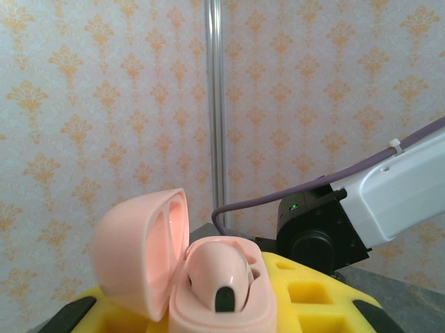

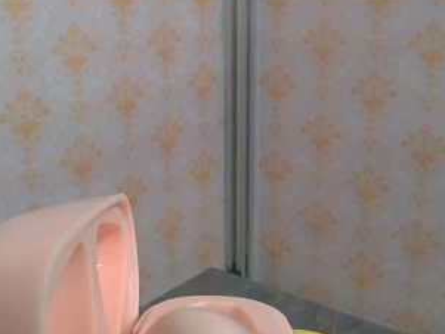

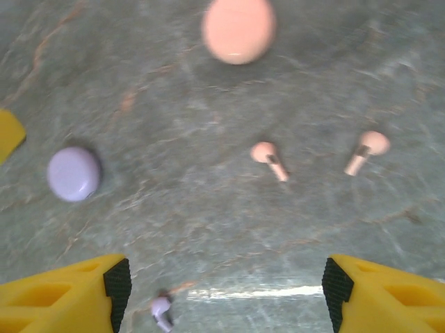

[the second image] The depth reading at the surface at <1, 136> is 57 cm.
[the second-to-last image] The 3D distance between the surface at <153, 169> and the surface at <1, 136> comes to 23 cm.
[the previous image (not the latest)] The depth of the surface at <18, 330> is 6 cm.
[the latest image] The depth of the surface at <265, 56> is 20 cm.
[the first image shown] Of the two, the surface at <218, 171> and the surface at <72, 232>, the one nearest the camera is the surface at <72, 232>.
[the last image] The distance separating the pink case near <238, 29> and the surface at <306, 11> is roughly 5 cm.
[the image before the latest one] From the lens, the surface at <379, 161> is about 76 cm away.
